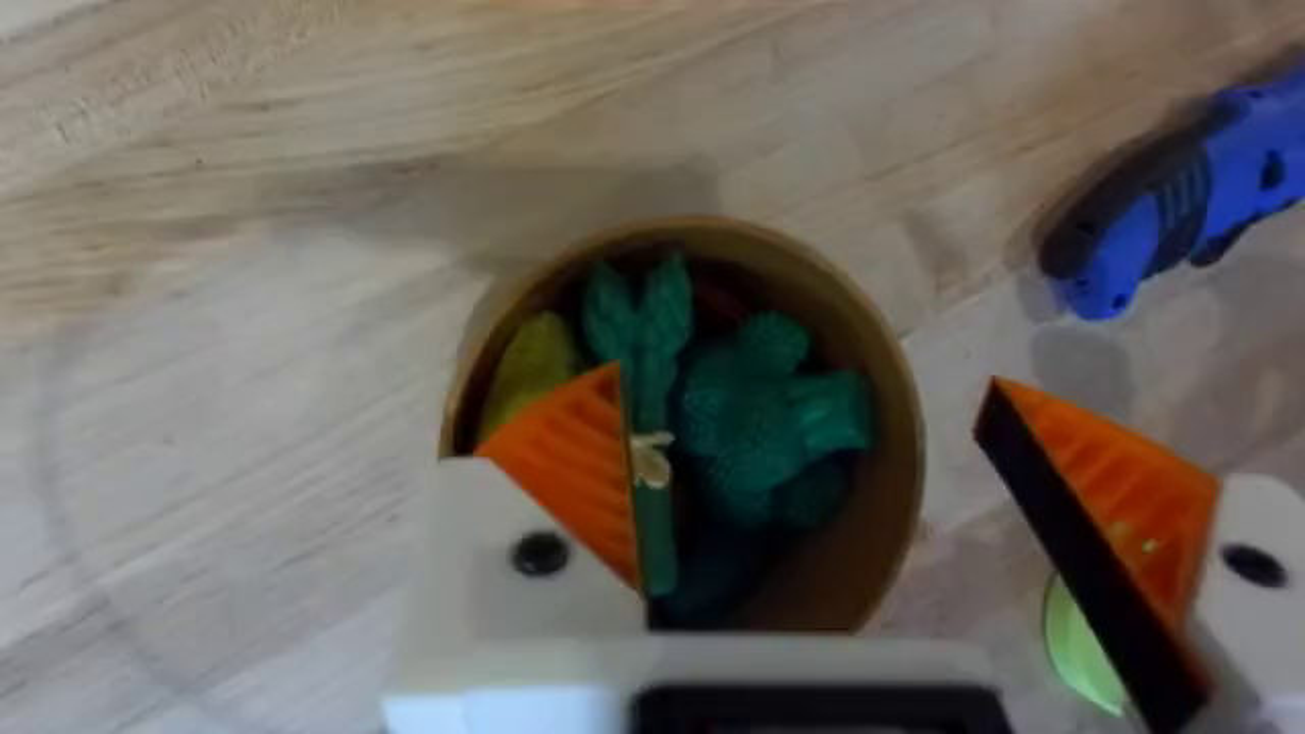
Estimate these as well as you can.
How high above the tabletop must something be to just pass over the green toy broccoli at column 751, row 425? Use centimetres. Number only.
7.4
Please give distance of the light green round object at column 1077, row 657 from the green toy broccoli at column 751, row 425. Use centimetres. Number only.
21.7
